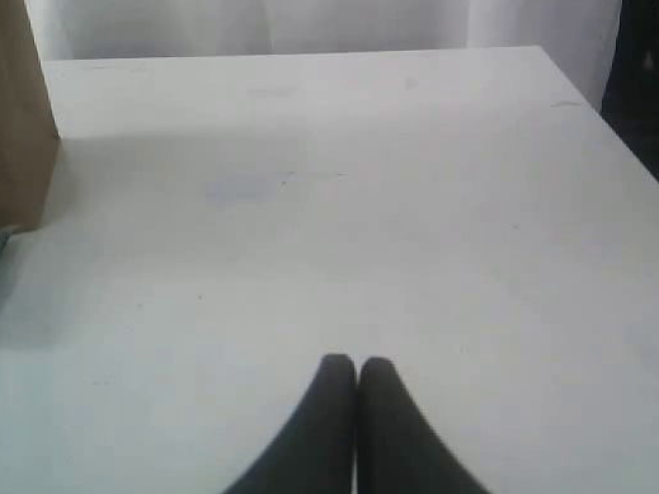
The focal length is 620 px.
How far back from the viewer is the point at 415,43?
78.8 centimetres

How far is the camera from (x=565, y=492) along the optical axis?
26.9 cm

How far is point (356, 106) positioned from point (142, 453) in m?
0.392

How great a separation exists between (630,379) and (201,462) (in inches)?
8.47

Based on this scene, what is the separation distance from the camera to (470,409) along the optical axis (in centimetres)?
30.6

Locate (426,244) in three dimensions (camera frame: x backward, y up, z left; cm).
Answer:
(-41.4, 0.2, -6.4)

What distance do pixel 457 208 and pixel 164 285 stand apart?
0.208 m

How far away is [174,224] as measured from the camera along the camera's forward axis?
1.457 ft

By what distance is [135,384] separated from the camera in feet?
1.080

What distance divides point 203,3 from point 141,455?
1.908 ft

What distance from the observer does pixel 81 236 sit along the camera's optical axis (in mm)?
435

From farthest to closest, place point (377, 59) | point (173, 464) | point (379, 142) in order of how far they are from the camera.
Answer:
point (377, 59) → point (379, 142) → point (173, 464)

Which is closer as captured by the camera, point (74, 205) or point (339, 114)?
point (74, 205)

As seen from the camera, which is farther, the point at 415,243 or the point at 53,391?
the point at 415,243

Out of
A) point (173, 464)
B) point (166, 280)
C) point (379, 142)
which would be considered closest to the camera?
point (173, 464)

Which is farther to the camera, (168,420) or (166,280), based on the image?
(166,280)

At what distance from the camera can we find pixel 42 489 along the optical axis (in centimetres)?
28.3

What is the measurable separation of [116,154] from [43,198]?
0.257 feet

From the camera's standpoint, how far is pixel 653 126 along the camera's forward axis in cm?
213.2

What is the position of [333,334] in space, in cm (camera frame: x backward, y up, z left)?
(-35.1, -4.9, -0.2)

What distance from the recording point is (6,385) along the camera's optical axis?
33.2 cm

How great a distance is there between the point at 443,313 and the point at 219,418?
0.452 ft

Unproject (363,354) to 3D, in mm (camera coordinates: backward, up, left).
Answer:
(-338, -58, -19)
